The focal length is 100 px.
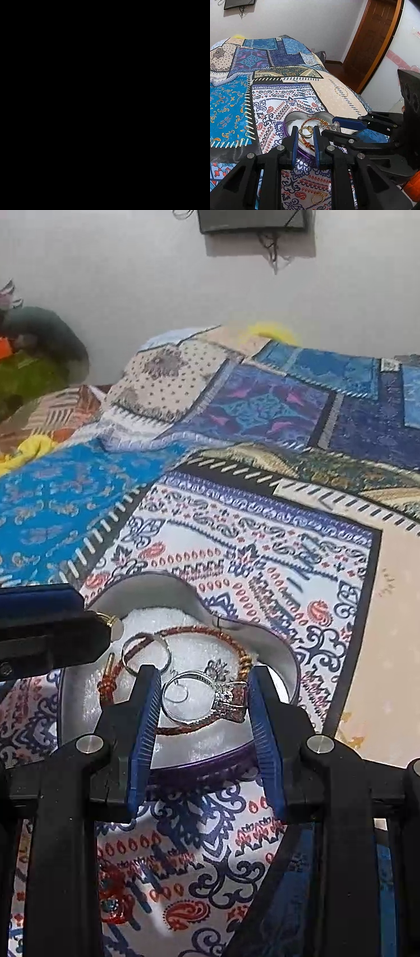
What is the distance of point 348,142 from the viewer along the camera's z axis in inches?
4.22

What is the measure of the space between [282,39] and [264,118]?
0.677 meters

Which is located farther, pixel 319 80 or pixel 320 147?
pixel 319 80

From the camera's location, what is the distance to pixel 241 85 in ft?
0.717

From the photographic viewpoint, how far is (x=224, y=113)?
143 millimetres

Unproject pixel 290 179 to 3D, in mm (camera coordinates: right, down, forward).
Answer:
(-33, 110, 113)

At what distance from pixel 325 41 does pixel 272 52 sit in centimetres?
134.9

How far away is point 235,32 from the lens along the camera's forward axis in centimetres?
66.6

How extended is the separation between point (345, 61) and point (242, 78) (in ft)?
6.982

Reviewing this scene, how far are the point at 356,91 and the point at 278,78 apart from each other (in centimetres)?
122.1

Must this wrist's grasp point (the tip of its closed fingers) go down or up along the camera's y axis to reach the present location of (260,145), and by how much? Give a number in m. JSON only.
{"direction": "down", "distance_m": 0.035}

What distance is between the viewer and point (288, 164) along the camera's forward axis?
0.210 ft

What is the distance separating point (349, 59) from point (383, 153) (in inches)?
85.02

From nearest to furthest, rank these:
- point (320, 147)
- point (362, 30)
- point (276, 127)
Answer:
point (320, 147)
point (276, 127)
point (362, 30)

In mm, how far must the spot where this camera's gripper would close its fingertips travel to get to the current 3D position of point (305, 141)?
26

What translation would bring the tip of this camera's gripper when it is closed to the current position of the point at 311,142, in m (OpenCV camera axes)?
(0.007, 0.024, 0.015)

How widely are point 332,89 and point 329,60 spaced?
1876mm

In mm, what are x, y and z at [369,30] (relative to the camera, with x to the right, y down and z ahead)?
(1049, -1371, 1235)

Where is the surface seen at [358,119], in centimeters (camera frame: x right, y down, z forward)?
(6.9, 2.4, 14.6)

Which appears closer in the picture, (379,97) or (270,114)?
(270,114)

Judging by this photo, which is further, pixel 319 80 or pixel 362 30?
pixel 362 30

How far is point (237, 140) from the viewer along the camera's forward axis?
0.122 m

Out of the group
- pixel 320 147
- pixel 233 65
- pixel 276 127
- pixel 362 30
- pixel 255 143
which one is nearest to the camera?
pixel 320 147

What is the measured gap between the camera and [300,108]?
223mm

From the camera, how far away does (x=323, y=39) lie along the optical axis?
4.788 feet

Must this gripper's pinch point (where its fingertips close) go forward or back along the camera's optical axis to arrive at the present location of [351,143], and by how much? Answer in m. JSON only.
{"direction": "back", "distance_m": 0.026}

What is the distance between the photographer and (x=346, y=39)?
5.410 ft
